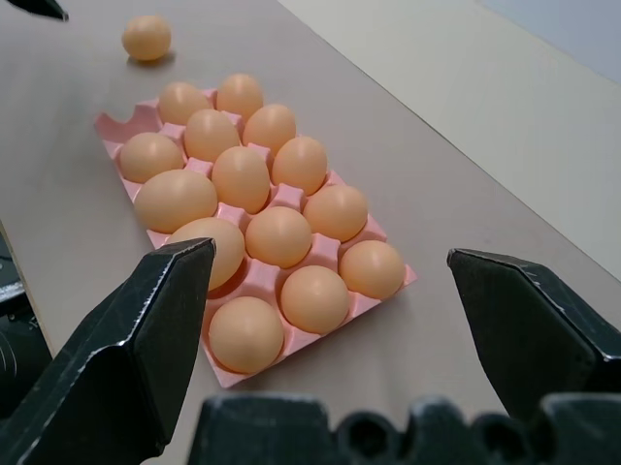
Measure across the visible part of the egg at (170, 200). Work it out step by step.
True size ≈ 4.7 cm
Endpoints: (138, 215), (210, 183)
Size in pixels = √((210 - 138)² + (215 - 183)²) = 79 px
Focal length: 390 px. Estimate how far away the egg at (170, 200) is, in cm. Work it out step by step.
Depth = focal length × true size / size in pixels = 390 × 4.7 / 79 = 23.2 cm
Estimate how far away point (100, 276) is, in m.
0.24
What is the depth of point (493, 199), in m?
0.34
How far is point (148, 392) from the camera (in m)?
0.06
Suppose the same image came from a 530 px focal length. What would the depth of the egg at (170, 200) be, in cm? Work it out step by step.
Depth = focal length × true size / size in pixels = 530 × 4.7 / 79 = 31.5 cm
